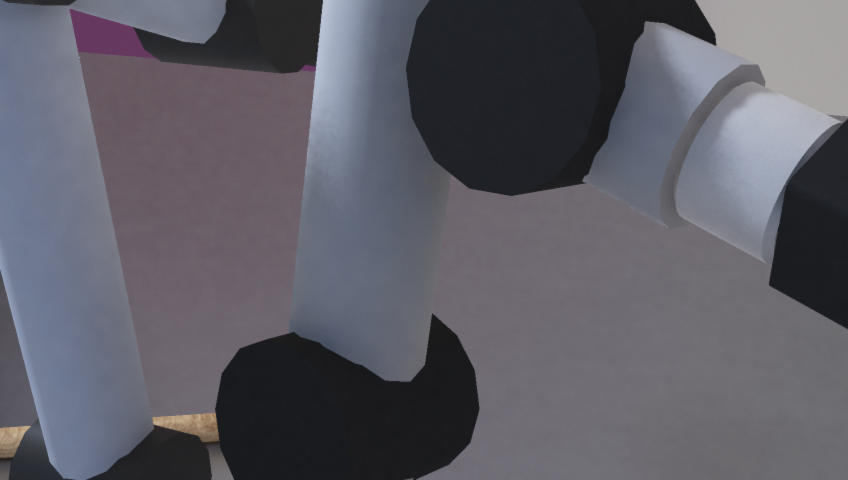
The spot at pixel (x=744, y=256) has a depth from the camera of 1.91 m.
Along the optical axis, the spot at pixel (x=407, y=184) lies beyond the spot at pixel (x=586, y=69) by 0.10 m.
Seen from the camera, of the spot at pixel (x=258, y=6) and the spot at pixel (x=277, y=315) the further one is the spot at pixel (x=277, y=315).
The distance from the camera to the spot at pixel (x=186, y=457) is 0.63 m.
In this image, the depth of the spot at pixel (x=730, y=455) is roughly 1.05 m.
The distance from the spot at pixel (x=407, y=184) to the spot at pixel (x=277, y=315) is 0.93 m.
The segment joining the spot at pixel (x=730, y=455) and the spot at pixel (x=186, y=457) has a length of 0.60 m.
